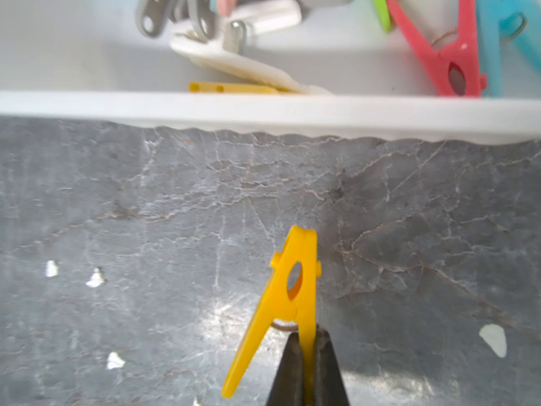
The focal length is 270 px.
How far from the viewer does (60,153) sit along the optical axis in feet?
0.553

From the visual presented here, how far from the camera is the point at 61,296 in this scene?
0.549 ft

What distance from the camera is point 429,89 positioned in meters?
0.103

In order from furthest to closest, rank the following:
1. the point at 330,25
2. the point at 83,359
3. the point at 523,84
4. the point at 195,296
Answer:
the point at 83,359 > the point at 195,296 > the point at 330,25 > the point at 523,84

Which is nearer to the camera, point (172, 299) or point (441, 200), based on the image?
point (441, 200)

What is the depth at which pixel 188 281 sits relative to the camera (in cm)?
14.1

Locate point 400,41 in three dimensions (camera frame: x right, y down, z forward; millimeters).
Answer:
(55, -64, 107)

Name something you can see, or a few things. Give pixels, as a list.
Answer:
- yellow clothespin [290, 292]

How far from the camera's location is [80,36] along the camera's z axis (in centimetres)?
13.7

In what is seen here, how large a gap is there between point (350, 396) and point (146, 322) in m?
0.105

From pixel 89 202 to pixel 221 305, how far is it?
9.1 cm

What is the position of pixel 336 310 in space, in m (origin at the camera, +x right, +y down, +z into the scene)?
(0.030, 0.044, 0.117)

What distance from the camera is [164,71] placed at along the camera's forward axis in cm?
14.2

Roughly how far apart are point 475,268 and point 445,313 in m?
0.021

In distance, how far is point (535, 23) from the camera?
0.274ft

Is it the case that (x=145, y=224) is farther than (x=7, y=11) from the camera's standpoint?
Yes

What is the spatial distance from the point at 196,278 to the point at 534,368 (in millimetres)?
145

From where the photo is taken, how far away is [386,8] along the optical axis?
0.329 ft
